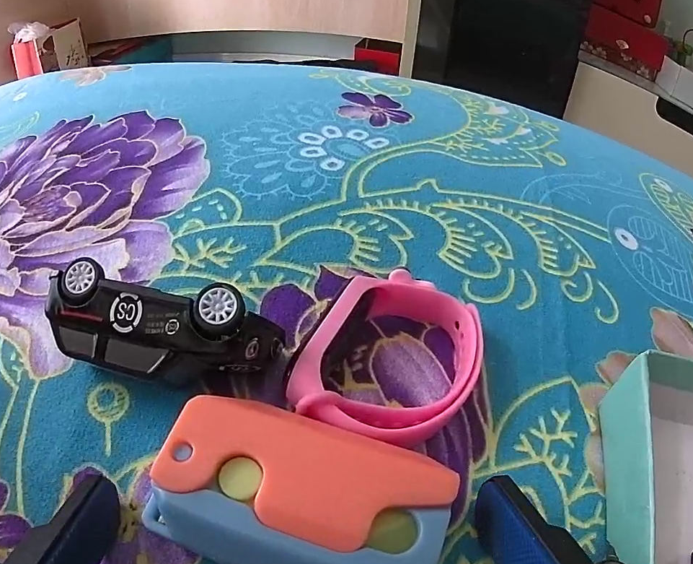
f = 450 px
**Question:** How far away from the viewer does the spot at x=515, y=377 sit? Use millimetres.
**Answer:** approx. 137 mm

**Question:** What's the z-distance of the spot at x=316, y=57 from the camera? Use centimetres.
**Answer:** approx. 136.7 cm

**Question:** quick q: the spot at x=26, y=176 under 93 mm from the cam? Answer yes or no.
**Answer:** no

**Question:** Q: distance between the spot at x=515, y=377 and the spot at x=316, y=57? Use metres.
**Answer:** approx. 1.472 m

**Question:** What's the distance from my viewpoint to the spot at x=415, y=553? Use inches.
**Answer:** approx. 3.2 in

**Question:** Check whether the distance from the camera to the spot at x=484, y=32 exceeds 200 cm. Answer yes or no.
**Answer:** no

